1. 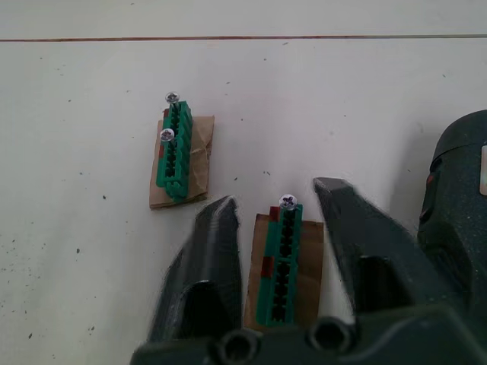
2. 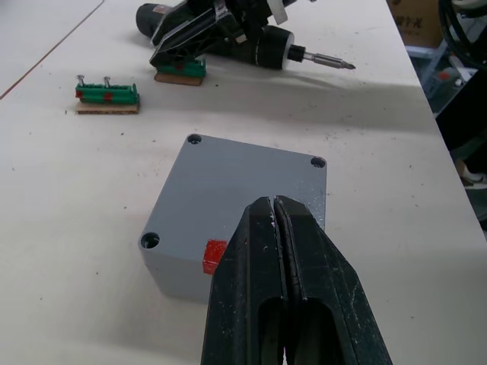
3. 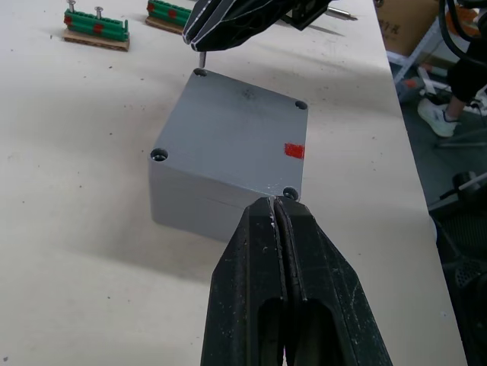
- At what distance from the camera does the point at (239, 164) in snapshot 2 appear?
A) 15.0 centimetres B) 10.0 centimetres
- A
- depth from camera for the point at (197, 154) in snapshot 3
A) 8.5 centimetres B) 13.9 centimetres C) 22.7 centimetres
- B
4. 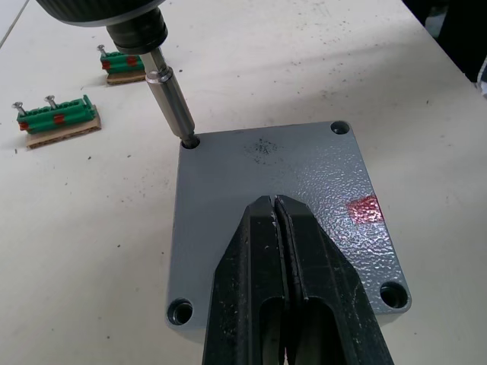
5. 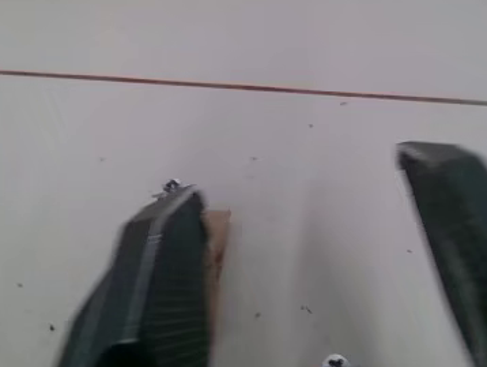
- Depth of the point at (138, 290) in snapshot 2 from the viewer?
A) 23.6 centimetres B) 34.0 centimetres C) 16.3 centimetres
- C
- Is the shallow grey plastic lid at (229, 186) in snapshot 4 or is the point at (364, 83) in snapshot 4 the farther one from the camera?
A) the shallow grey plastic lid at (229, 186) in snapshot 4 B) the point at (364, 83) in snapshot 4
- B
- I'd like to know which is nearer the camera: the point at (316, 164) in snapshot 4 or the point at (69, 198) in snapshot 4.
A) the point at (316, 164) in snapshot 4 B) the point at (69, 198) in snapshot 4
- A
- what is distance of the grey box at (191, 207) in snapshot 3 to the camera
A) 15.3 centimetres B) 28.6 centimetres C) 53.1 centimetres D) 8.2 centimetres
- A
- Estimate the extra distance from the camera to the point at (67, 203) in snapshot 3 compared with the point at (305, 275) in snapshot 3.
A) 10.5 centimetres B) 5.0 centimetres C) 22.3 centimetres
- A
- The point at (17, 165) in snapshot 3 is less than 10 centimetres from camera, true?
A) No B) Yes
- A
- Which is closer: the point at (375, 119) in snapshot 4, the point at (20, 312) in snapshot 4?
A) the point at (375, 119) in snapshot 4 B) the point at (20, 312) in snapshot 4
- B
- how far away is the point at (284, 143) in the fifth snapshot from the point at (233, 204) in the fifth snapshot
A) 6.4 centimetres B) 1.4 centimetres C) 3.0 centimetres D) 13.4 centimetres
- C
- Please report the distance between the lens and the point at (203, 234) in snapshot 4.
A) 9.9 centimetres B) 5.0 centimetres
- A
